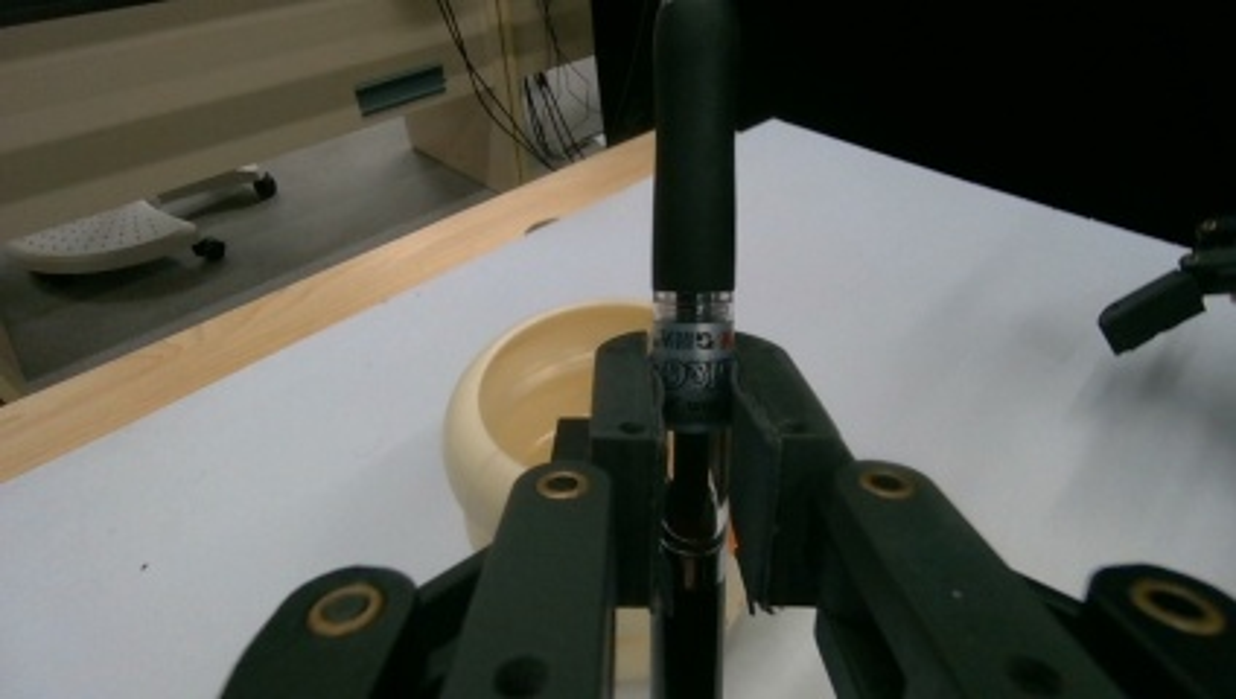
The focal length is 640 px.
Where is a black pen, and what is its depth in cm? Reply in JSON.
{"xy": [701, 298], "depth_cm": 9.1}
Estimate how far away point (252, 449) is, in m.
0.303
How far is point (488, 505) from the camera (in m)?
0.167
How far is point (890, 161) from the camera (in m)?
0.523
